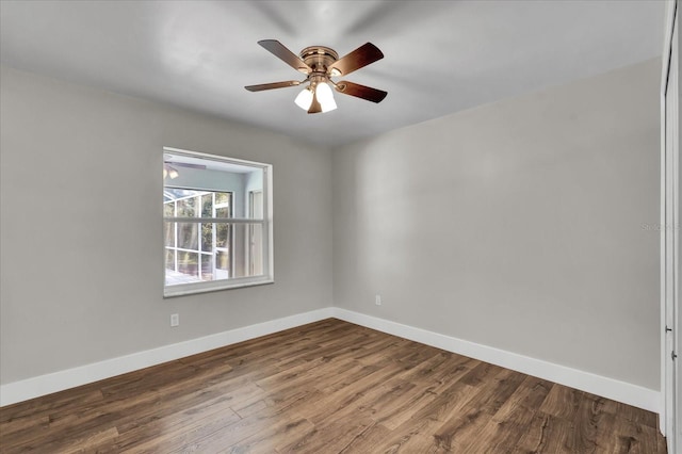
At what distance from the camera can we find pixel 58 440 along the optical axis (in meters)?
2.00

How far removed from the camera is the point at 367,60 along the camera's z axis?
1.87 metres

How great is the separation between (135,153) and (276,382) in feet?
7.98

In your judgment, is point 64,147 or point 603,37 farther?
point 64,147

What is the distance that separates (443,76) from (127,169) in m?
2.88

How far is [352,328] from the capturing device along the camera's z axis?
4188 mm

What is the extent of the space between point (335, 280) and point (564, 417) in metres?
3.02

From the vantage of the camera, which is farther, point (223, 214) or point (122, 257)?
point (223, 214)

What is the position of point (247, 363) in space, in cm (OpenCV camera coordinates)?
(-89, 131, 310)

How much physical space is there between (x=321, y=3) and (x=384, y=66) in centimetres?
81

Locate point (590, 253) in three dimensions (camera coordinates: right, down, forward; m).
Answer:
(1.97, 0.21, 2.54)

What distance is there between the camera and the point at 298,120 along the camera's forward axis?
142 inches

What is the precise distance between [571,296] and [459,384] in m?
1.16

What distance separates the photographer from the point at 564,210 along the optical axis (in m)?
2.67

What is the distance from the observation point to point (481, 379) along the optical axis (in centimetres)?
277

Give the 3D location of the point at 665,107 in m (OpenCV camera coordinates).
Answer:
(2.07, -0.76, 2.06)

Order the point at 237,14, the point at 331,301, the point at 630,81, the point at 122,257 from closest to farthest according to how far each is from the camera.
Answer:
the point at 237,14
the point at 630,81
the point at 122,257
the point at 331,301

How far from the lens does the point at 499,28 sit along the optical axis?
196 cm

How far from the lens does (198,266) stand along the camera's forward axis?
3551mm

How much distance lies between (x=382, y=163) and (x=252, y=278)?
216cm

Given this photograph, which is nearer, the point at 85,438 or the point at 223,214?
the point at 85,438

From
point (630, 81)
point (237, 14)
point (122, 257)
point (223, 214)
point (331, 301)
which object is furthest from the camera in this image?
point (331, 301)

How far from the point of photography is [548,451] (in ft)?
6.20
